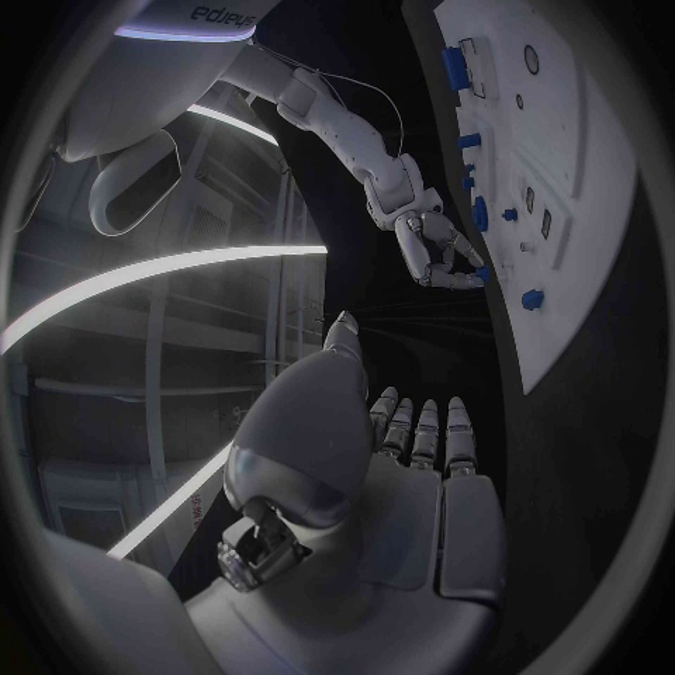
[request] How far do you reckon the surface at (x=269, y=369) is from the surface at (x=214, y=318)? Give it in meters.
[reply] ~0.900 meters
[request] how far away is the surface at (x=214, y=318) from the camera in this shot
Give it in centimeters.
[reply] ~211.8 centimeters
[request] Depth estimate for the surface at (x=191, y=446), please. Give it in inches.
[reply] ~73.1 inches
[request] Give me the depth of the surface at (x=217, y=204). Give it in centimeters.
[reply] ~206.1 centimeters
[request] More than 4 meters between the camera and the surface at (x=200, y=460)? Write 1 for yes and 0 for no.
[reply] 0
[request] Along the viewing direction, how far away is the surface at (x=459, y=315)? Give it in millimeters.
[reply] ~1081 millimeters
